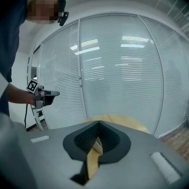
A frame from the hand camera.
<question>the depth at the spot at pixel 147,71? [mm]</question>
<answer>458mm</answer>
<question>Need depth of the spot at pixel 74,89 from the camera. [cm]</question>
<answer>74.6cm</answer>
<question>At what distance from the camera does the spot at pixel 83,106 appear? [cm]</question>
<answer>74.6cm</answer>
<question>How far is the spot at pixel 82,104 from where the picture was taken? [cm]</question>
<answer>74.2cm</answer>
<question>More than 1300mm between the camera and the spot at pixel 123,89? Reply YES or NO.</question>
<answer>NO</answer>
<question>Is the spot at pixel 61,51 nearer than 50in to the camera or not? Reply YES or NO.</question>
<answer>YES</answer>
